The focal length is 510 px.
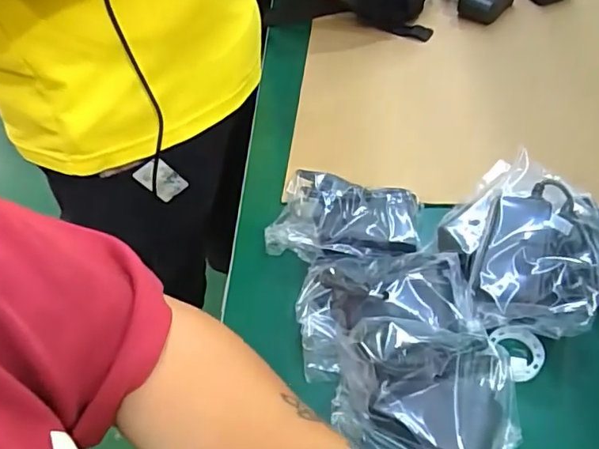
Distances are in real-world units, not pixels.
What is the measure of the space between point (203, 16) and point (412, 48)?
25.2 cm

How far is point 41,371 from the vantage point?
0.779 feet

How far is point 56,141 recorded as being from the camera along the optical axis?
0.460 m

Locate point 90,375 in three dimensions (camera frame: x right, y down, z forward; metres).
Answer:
(-0.103, 0.075, 0.263)

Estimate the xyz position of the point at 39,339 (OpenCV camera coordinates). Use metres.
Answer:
(-0.114, 0.051, 0.234)

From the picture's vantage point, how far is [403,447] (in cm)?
29.1

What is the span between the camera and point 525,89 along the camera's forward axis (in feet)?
1.862

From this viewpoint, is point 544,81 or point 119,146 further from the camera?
point 544,81

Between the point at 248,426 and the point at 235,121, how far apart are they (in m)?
0.416

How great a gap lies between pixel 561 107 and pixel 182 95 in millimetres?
411

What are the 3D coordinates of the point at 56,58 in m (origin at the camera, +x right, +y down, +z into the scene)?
(-0.188, -0.130, 0.414)

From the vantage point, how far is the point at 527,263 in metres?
0.315

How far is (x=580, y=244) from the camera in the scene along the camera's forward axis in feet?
1.027

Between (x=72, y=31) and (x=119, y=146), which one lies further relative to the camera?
(x=119, y=146)

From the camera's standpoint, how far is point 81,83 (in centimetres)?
42.9

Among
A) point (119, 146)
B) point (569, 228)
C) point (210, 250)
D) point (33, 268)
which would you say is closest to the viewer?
point (33, 268)

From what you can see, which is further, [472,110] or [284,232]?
[472,110]

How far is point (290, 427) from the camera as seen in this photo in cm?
25.4

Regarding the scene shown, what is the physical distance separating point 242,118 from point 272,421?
41.6 centimetres

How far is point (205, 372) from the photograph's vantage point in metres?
0.286

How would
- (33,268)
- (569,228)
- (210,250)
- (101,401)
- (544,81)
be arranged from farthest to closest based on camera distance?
1. (210,250)
2. (544,81)
3. (569,228)
4. (101,401)
5. (33,268)

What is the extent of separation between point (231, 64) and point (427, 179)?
0.943 feet

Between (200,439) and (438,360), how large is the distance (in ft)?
0.446
